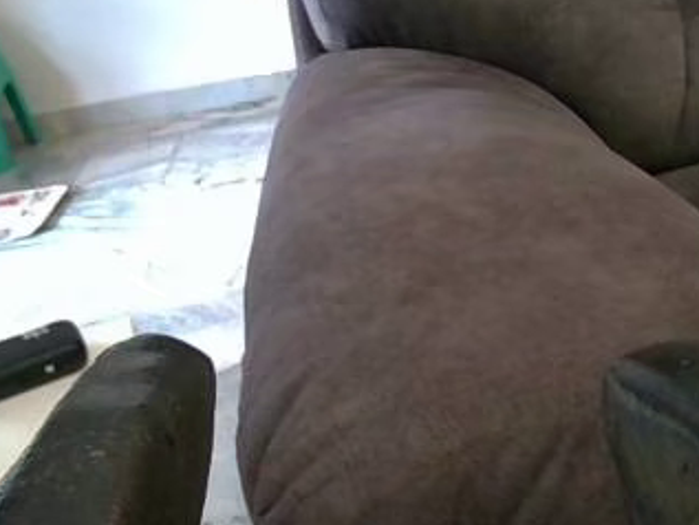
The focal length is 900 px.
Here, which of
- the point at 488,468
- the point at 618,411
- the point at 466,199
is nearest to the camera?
the point at 618,411

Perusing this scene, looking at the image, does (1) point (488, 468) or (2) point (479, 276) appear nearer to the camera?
(1) point (488, 468)

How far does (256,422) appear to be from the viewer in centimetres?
32.3

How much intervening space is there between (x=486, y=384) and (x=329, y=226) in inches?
5.64

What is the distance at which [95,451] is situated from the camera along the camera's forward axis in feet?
0.232

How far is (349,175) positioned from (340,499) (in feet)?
0.697

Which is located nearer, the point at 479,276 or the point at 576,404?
the point at 576,404

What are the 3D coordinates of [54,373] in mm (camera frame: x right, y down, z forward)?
(-260, 98, 779)

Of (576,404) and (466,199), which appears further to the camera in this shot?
(466,199)

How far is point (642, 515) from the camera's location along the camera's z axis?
3.67 inches

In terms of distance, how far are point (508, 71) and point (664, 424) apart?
68.8 cm

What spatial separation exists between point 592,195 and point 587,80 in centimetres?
37.1

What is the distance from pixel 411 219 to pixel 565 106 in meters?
0.418

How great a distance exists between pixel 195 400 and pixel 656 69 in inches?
28.83

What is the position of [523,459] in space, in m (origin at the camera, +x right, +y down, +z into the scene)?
(0.053, 0.060, 0.269)

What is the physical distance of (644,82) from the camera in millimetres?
751

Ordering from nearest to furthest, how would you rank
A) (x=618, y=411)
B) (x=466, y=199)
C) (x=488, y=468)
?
(x=618, y=411) < (x=488, y=468) < (x=466, y=199)

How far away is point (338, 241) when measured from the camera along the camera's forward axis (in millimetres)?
384

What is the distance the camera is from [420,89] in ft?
2.043

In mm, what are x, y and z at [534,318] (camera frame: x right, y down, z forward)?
(63, 19, 304)

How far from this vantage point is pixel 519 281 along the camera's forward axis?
32.4cm

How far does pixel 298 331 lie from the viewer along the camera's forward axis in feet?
1.121

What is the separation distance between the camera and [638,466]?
0.305 ft
